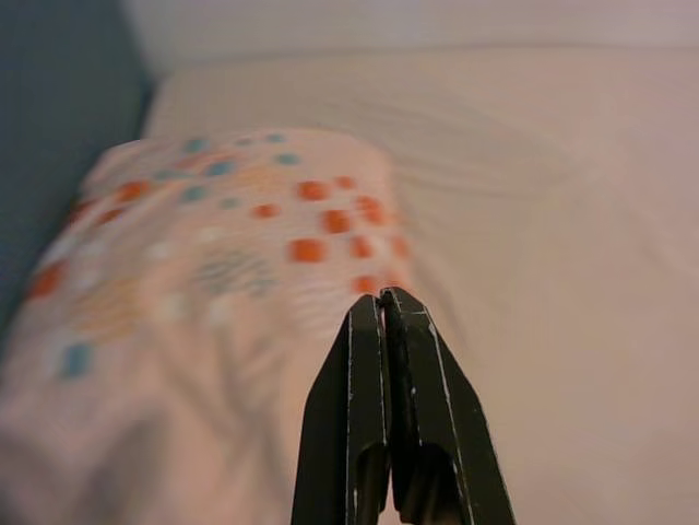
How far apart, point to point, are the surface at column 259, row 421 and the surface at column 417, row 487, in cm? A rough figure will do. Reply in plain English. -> Around 24 cm, point to point.
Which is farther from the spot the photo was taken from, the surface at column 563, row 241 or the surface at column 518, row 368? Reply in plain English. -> The surface at column 563, row 241 is more distant.
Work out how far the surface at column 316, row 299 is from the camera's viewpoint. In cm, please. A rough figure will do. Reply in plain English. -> It's about 35 cm away.
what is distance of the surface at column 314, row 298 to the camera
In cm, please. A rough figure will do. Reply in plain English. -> Somewhere near 35 cm.
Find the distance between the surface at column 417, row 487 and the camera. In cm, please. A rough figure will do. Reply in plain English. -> 7 cm from the camera.
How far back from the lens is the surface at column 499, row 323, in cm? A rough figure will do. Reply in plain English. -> Somewhere near 49 cm.
